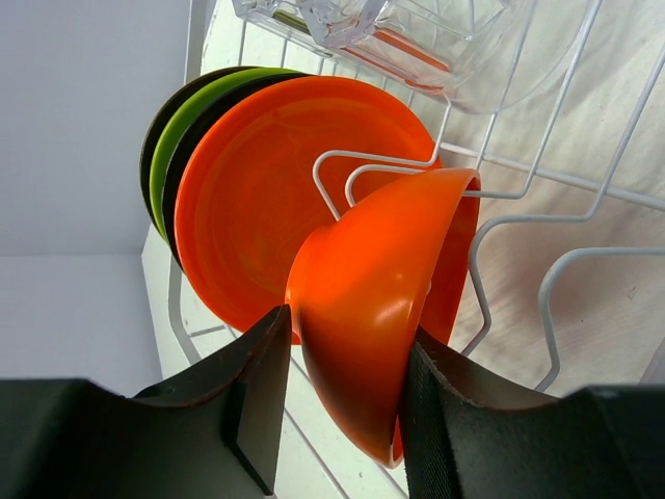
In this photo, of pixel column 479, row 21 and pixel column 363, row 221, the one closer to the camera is pixel column 363, row 221.
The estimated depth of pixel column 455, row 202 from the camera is 12 cm.
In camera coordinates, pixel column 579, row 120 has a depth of 18 cm.
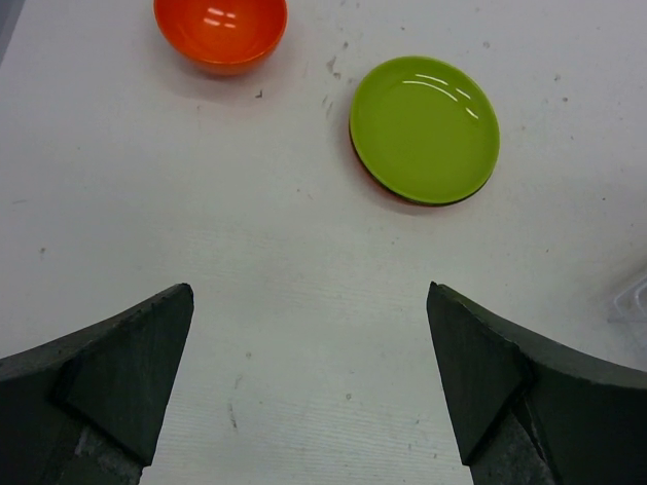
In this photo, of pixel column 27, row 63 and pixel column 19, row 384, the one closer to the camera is pixel column 19, row 384.
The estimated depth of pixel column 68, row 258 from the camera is 34 cm.
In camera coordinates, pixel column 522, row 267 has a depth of 39 cm.
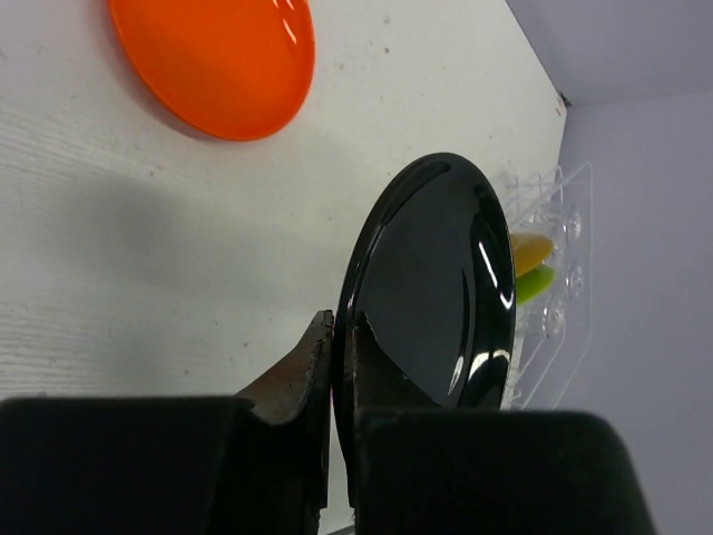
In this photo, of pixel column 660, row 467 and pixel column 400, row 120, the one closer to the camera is pixel column 400, row 120.
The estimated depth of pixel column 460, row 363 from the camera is 22 cm.
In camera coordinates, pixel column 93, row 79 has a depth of 24 cm.
